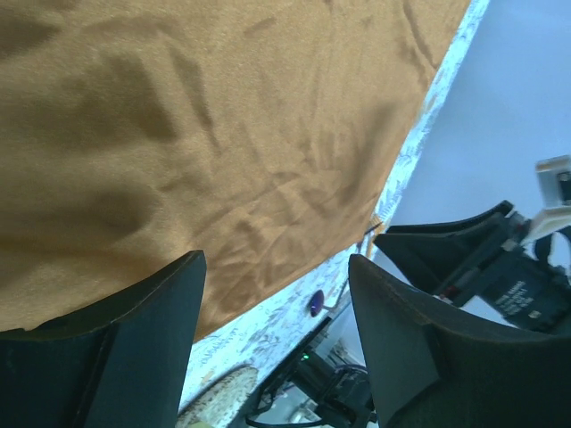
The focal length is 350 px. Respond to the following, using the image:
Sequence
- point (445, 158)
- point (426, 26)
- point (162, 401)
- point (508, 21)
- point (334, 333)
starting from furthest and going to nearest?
point (334, 333) > point (445, 158) > point (508, 21) > point (426, 26) > point (162, 401)

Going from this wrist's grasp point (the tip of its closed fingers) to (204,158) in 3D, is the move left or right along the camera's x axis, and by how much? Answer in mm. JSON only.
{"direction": "left", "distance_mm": 35}

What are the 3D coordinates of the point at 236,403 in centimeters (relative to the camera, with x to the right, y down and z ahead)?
(-4.9, 21.9, 40.8)

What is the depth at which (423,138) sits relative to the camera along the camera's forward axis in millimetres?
544

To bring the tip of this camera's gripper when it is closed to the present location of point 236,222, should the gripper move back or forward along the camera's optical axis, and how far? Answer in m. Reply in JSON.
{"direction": "forward", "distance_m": 0.077}

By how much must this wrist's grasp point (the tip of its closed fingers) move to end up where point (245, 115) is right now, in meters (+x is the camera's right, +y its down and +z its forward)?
(-0.016, -0.071, 0.033)

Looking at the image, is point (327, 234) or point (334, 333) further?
point (334, 333)

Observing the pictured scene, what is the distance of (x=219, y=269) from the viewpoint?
9.37 inches

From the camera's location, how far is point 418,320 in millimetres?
77

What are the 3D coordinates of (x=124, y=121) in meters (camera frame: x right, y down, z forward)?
(-0.057, -0.035, 0.129)

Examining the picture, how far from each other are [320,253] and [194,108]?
0.920ft

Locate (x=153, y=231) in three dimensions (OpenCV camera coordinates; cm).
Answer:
(-6.1, 0.7, 17.0)

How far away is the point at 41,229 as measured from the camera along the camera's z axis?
124 mm

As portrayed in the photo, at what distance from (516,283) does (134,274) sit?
306 mm

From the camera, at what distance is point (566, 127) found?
0.48 m

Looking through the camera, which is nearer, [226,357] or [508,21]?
[226,357]

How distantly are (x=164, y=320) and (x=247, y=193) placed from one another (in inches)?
5.10

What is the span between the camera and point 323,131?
26.0 cm

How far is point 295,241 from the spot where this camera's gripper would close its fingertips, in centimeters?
17.6

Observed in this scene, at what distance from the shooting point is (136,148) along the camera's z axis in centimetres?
13.9

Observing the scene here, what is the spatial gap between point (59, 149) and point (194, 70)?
61 millimetres

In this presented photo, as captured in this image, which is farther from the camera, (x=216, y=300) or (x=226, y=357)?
(x=226, y=357)

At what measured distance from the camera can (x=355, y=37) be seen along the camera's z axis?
0.753 feet

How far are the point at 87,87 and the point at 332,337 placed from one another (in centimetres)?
75.9

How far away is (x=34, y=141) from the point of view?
10.8 cm

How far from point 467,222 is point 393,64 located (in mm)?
169

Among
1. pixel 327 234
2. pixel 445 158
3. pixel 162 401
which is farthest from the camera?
pixel 445 158
